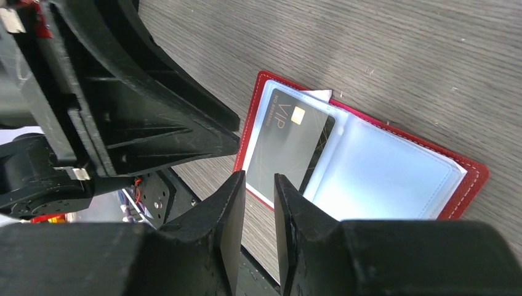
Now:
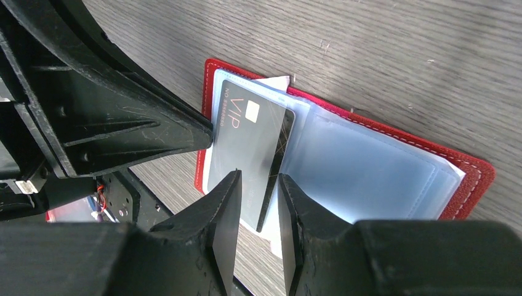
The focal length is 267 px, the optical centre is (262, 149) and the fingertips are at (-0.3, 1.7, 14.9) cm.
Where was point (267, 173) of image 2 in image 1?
[306, 166]
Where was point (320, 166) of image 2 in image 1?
[352, 164]
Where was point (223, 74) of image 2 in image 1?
[273, 84]
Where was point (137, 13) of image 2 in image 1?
[202, 32]
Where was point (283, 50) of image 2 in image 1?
[333, 72]
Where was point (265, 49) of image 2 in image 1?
[317, 70]
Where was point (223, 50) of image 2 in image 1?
[280, 68]
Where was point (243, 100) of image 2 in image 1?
[290, 106]
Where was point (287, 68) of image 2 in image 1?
[336, 87]
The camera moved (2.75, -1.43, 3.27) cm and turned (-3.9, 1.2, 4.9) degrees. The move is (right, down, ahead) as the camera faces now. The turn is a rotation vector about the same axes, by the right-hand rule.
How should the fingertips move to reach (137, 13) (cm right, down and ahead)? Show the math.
Same point in image 1: (202, 32)
Lens distortion: small
Corrected for the turn = (202, 32) rotated by (3.9, -1.2, -4.9) degrees = (183, 15)
Parallax in x = 183 - 137 = 46 px
Pixels from centre = 183 - 262 = -79 px
Depth = (focal length · move right - pixels from centre · move ahead) / parallax = (267 · 2.75 - (-79) · 3.27) / 46 = (734.25 - (-258.33)) / 46 = 992.58 / 46 = 21.6 cm
Right of the camera = (x - centre x) · depth / focal length = (137 - 262) · 21.6 / 267 = -10.1 cm
Down from the camera = (y - centre y) · depth / focal length = (13 - 149) · 21.6 / 267 = -11.0 cm
From the fingertips = (right, down, depth) - fingertips = (-10.1, -11.0, 21.6) - (-0.3, 1.7, 14.9) = (-9.8, -12.7, 6.7) cm
Between the fingers? no
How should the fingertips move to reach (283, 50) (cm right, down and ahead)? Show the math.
Same point in image 1: (333, 72)
Lens distortion: small
Corrected for the turn = (333, 72) rotated by (3.9, -1.2, -4.9) degrees = (321, 47)
Parallax in x = 321 - 283 = 38 px
Pixels from centre = 321 - 262 = 59 px
Depth = (focal length · move right - pixels from centre · move ahead) / parallax = (267 · 2.75 - 59 · 3.27) / 38 = (734.25 - 192.93) / 38 = 541.32 / 38 = 14.2 cm
Right of the camera = (x - centre x) · depth / focal length = (283 - 262) · 14.2 / 267 = 1.1 cm
Down from the camera = (y - centre y) · depth / focal length = (50 - 149) · 14.2 / 267 = -5.3 cm
From the fingertips = (right, down, depth) - fingertips = (1.1, -5.3, 14.2) - (-0.3, 1.7, 14.9) = (1.4, -7.0, -0.7) cm
Between the fingers? no
